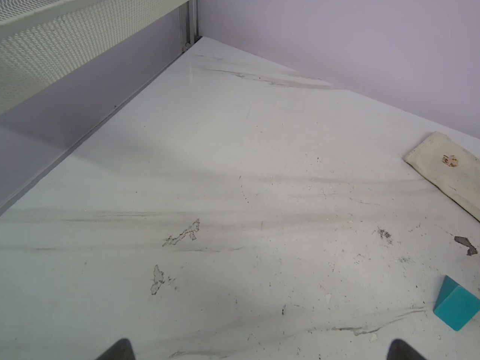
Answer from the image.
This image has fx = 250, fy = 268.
Does dragging the teal block at (457, 305) leftward take it away from the middle of the image?
=> no
If someone wants the gripper to touch the teal block at (457, 305), which way, left or right, should they move it in the camera's view?
=> right
